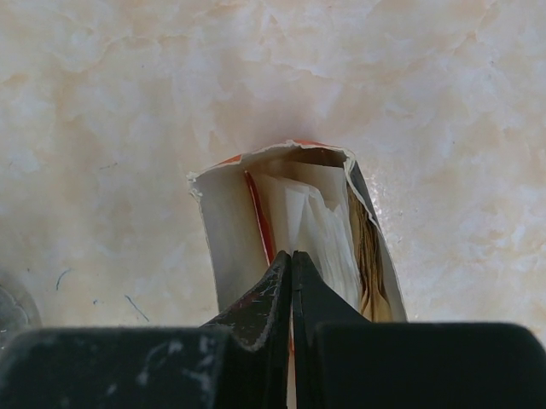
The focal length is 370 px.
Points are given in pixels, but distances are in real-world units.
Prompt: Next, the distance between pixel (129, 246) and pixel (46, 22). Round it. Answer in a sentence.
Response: Measured in 3D, the distance from pixel (129, 246) to pixel (46, 22) is 6 inches.

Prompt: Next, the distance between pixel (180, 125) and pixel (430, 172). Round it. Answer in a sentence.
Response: In the real scene, pixel (180, 125) and pixel (430, 172) are separated by 7 inches, point to point.

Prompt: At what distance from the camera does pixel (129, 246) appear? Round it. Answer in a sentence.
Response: The camera sees pixel (129, 246) at a depth of 10 inches.

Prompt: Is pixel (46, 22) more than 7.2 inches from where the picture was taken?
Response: yes

